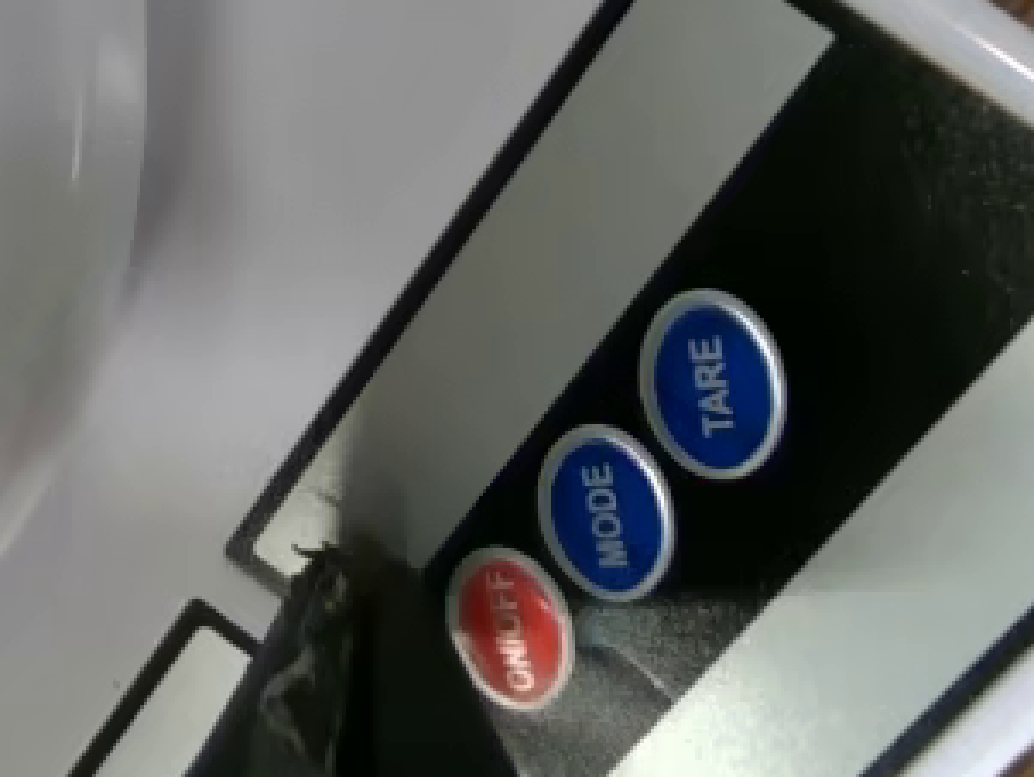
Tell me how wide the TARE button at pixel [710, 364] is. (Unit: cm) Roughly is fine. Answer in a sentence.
Edge to edge, the TARE button at pixel [710, 364] spans 1 centimeter.

